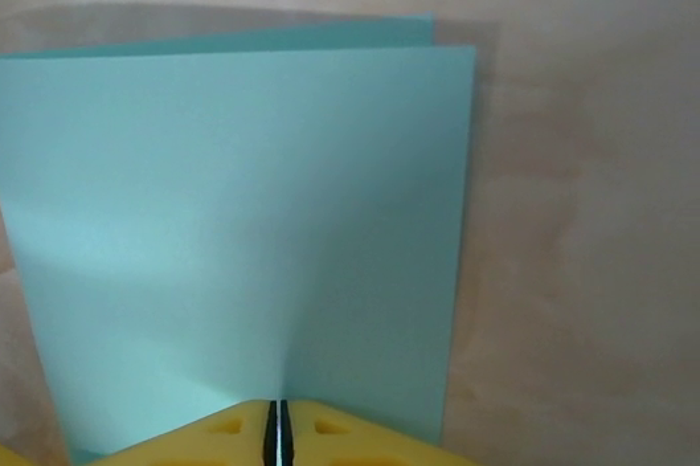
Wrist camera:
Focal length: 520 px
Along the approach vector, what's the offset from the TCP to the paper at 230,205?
0.012 meters
